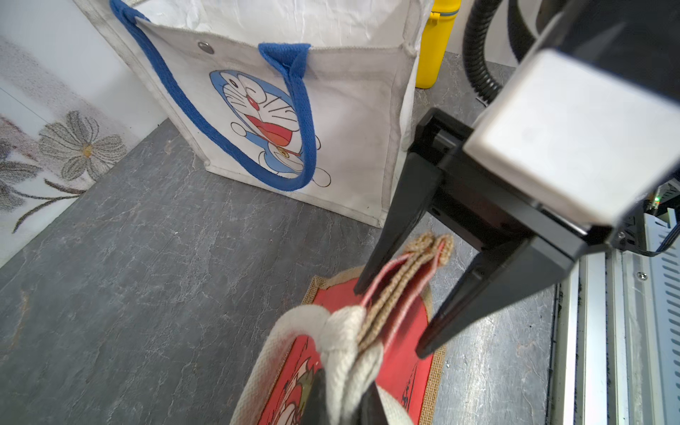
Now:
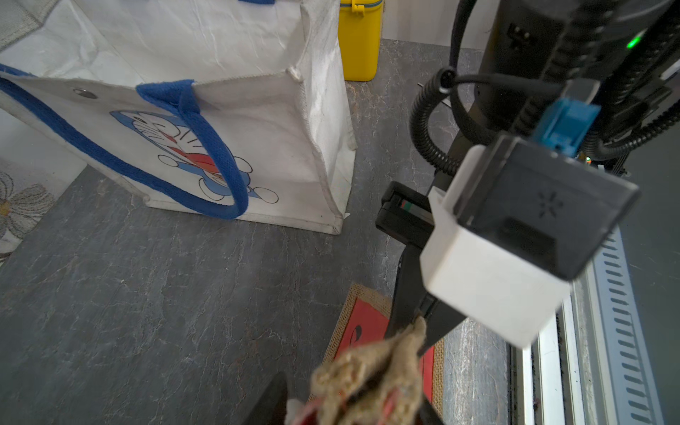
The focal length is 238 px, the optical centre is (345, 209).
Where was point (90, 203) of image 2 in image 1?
[157, 159]
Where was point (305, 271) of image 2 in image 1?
[346, 257]
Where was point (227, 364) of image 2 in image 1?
[261, 329]
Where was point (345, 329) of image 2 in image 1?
hidden
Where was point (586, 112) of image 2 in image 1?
moved
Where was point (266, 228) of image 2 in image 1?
[312, 210]
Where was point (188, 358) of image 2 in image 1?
[226, 316]
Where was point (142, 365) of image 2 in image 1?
[183, 313]
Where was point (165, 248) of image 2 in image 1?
[217, 211]
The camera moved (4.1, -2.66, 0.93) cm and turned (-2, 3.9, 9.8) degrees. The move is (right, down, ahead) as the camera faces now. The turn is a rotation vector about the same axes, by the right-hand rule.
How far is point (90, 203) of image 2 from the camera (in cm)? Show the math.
Same point in image 1: (157, 159)
Lens distortion: small
With the camera's turn undone = (157, 159) rotated by (2, -3.9, -9.8) degrees = (121, 183)
Disparity in x = 121 - 90 = 31 px
Pixels from centre = 121 - 345 = -224 px
Depth = (focal length × move right - pixels from centre × move ahead) / disparity = (238 × 4.1 - (-224) × 0.93) / 31 = (975.8 - (-208.32)) / 31 = 1184.12 / 31 = 38.2 cm
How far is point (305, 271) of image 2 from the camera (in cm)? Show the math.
Same point in image 1: (346, 257)
Lens distortion: small
With the camera's turn undone = (346, 257) rotated by (2, -3.9, -9.8) degrees = (337, 249)
Disparity in x = 337 - 305 = 32 px
Pixels from centre = 337 - 345 = -8 px
Depth = (focal length × move right - pixels from centre × move ahead) / disparity = (238 × 4.1 - (-8) × 0.93) / 32 = (975.8 - (-7.44)) / 32 = 983.24 / 32 = 30.7 cm
